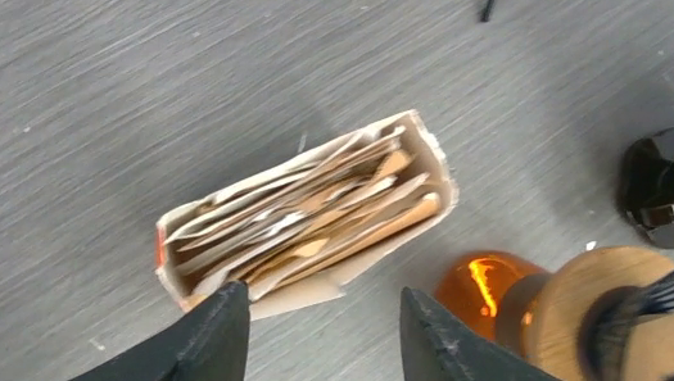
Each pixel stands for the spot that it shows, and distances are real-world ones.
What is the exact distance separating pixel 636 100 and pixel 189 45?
349mm

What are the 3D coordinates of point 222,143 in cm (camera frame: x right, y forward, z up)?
(-7.8, 38.0, 3.2)

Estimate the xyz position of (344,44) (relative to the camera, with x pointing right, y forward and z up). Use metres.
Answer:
(0.005, 0.403, 0.103)

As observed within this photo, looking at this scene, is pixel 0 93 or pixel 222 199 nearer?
pixel 222 199

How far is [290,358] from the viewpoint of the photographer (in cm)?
38.0

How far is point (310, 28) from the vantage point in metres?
0.398

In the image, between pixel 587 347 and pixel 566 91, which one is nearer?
pixel 587 347

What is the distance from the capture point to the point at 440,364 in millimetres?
90

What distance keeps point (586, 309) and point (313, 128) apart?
0.212 metres

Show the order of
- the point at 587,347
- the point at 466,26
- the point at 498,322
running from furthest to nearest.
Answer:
the point at 466,26 → the point at 498,322 → the point at 587,347

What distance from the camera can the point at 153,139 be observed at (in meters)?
0.370

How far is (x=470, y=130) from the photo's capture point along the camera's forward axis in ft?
1.378

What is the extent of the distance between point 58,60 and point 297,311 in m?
0.228

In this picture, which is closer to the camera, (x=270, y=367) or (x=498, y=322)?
(x=498, y=322)

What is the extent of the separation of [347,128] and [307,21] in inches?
3.16

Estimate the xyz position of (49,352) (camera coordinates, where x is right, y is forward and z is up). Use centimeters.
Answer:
(-18.5, 34.7, -10.4)

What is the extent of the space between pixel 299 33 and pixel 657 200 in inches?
10.91

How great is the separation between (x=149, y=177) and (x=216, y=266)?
0.467 ft

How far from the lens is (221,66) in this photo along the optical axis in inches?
15.07

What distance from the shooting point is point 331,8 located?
1.320 feet

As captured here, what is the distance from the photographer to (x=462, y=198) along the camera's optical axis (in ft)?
1.361

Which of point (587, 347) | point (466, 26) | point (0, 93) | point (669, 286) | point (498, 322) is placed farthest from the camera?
point (466, 26)

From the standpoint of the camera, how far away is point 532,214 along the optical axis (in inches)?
16.80
